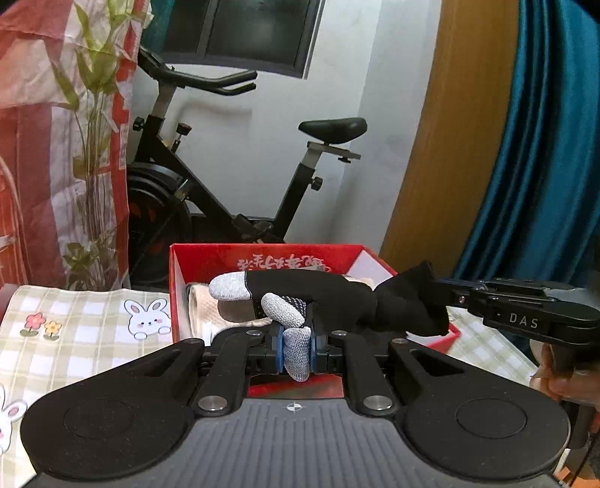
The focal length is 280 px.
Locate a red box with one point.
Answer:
(180, 285)

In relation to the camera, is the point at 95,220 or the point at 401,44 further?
the point at 401,44

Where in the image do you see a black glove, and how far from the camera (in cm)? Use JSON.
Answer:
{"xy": [319, 297], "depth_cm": 16.8}

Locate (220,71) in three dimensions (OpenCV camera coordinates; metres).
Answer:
(-0.330, -0.808, 1.022)

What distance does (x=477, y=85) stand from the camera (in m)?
0.588

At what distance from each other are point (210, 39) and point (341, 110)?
744mm

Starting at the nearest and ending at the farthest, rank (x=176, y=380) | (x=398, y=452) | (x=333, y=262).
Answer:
(x=398, y=452)
(x=176, y=380)
(x=333, y=262)

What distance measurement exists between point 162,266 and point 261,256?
2.762 feet

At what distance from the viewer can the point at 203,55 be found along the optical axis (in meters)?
1.041

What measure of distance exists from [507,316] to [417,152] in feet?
2.308

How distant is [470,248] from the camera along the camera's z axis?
82.9cm

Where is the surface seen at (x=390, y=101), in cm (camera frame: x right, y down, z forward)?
(36.4, -58.1, 91.2)

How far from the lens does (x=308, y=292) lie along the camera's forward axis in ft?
0.545

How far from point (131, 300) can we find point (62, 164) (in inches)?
14.23

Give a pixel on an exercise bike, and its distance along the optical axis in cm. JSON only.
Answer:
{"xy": [201, 190], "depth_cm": 97.1}

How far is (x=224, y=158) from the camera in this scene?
118.7 centimetres

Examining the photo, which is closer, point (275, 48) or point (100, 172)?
point (100, 172)

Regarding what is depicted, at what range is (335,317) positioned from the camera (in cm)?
16.9

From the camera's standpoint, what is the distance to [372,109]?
1050mm

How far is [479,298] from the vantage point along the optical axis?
16.1cm
